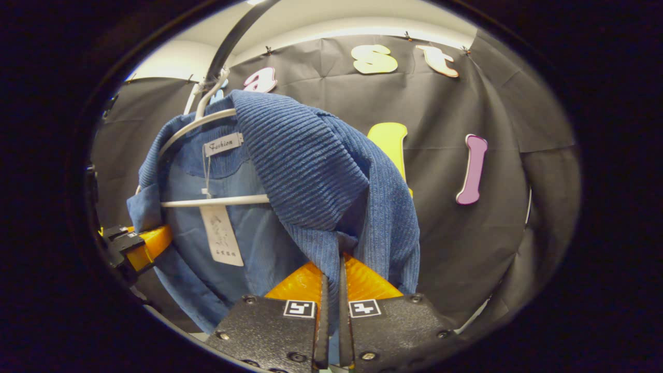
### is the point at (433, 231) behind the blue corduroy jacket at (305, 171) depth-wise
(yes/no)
yes

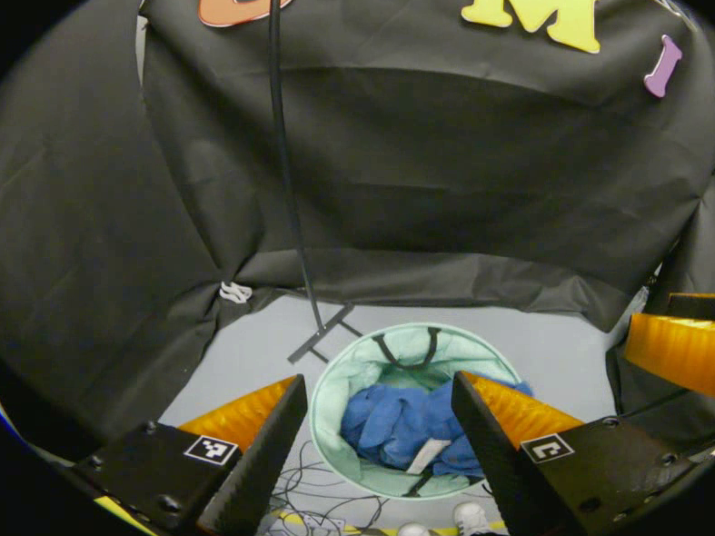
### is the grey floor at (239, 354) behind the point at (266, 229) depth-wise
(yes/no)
yes

